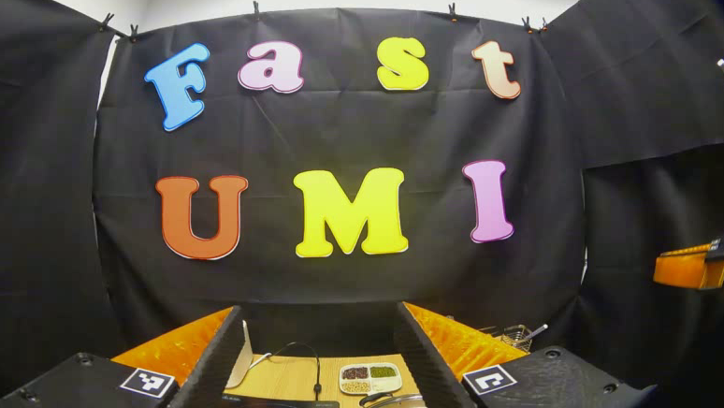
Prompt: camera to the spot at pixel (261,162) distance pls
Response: Approx. 894 mm

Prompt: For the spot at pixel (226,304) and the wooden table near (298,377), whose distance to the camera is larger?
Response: The spot at pixel (226,304)

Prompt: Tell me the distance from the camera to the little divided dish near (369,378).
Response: Approx. 677 mm

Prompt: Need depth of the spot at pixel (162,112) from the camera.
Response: Approx. 849 mm

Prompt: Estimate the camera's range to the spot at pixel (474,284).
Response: Approx. 945 mm

